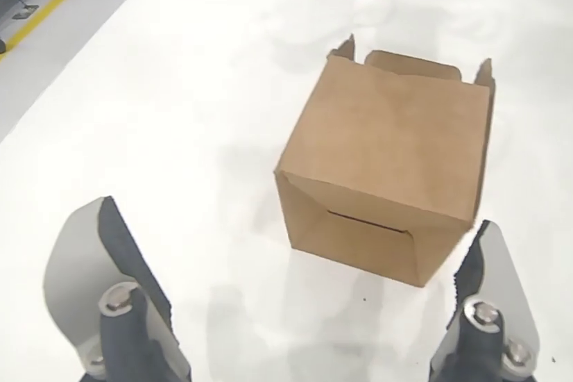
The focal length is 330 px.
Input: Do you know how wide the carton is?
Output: 3.2 inches
